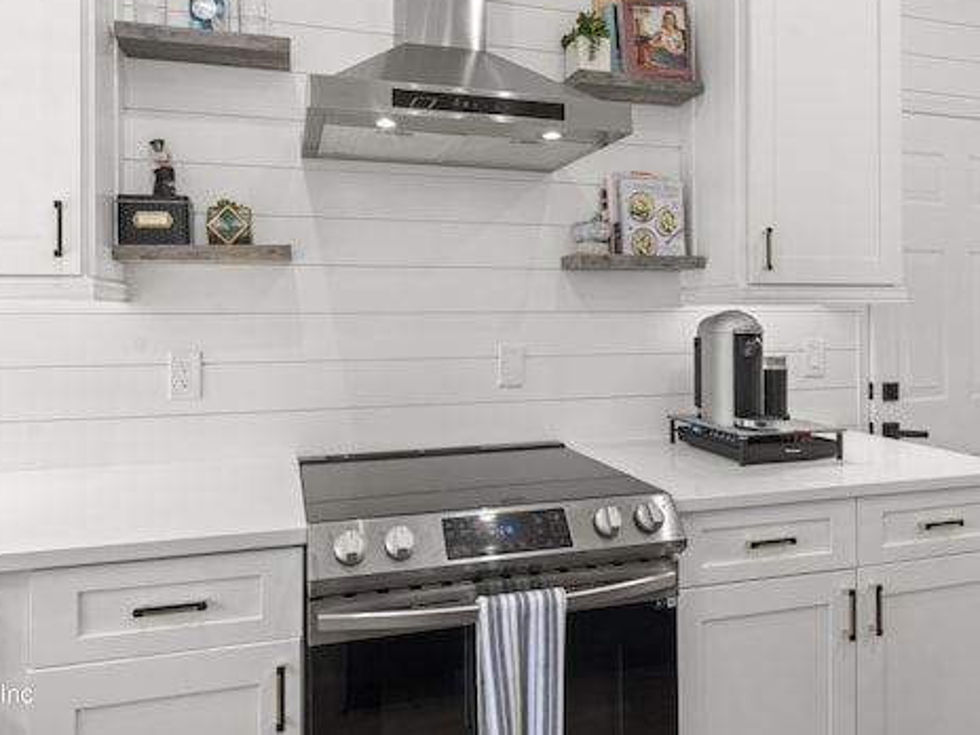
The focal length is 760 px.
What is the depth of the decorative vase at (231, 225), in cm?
203.9
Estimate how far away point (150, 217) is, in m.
1.940
